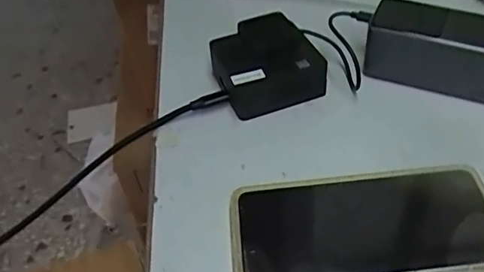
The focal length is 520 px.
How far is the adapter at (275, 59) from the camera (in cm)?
42.4
